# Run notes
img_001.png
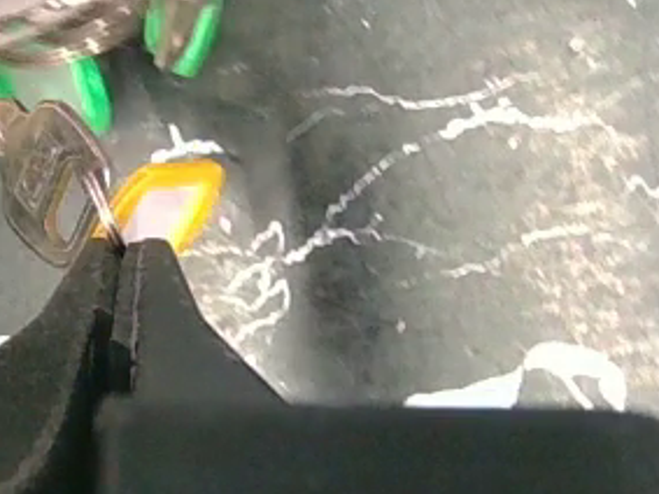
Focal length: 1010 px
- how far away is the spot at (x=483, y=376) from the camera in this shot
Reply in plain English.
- Somewhere near 228 mm.
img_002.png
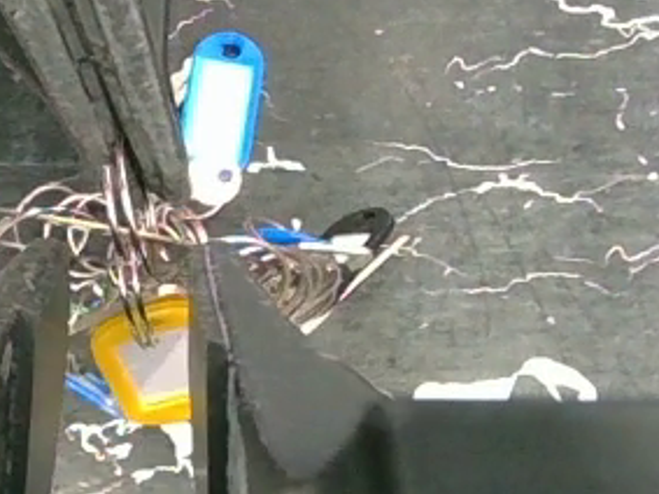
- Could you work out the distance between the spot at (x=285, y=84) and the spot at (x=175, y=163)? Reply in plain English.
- 159 mm or so.
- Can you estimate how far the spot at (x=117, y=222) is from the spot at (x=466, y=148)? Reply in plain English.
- About 168 mm.
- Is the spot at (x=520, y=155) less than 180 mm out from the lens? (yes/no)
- No
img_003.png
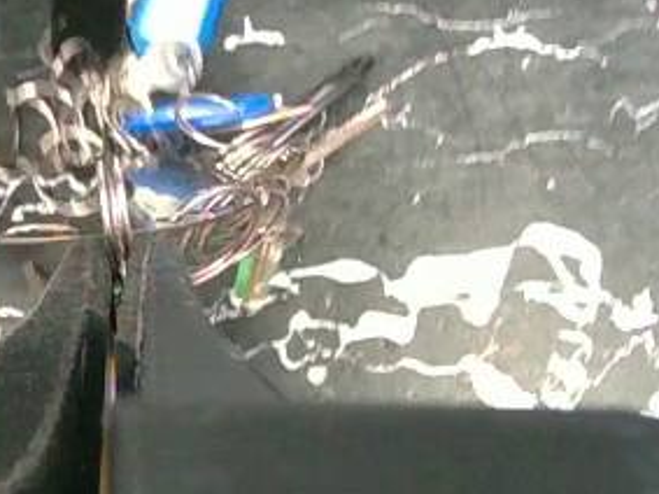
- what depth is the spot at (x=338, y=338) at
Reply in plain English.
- The depth is 259 mm.
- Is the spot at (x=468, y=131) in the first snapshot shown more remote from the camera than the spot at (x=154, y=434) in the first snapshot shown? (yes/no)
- Yes
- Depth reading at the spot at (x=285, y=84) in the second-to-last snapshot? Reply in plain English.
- Estimated at 305 mm.
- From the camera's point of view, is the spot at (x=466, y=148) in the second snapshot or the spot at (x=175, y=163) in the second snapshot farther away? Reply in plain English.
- The more distant is the spot at (x=466, y=148) in the second snapshot.
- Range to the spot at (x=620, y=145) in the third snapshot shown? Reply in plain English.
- About 266 mm.
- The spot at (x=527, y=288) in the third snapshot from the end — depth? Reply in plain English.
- Estimated at 225 mm.
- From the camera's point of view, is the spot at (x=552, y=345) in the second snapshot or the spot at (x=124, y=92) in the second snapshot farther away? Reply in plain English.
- The farther one is the spot at (x=552, y=345) in the second snapshot.
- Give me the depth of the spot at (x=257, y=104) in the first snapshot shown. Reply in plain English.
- Close to 226 mm.
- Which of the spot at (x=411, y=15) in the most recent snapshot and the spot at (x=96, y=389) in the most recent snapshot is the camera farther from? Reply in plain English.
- My answer is the spot at (x=411, y=15) in the most recent snapshot.
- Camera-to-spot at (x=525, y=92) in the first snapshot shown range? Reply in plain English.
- The spot at (x=525, y=92) in the first snapshot shown sits about 221 mm away.
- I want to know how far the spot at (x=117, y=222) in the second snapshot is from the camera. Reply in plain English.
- Approximately 151 mm.
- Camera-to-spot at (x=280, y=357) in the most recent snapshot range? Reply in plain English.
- Its depth is about 258 mm.
